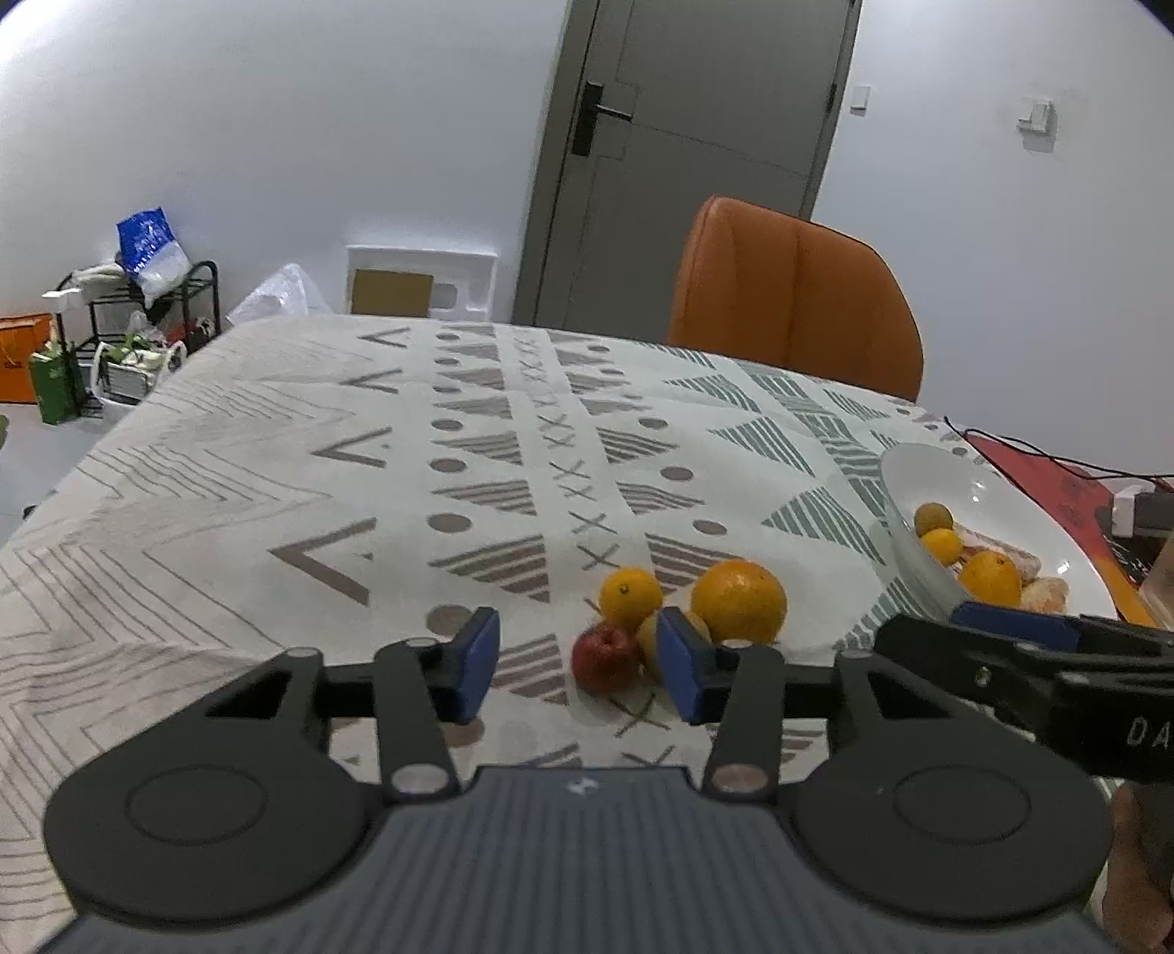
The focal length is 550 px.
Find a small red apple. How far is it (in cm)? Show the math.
Location: (605, 657)
Opposite edges: (571, 658), (639, 658)
Apparent size = 639 - 571 = 68 px
Actual size: about 2.3 cm
Depth = focal length * actual size / apparent size = 550 * 2.3 / 68 = 18.6 cm
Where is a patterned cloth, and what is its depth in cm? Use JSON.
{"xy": [340, 485], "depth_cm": 23.8}
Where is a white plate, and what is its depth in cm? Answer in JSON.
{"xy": [919, 475], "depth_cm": 32.2}
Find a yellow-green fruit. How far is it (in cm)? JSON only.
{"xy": [931, 514], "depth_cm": 28.8}
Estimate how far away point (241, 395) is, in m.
0.293
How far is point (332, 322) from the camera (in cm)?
41.2
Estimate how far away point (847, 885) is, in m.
0.039
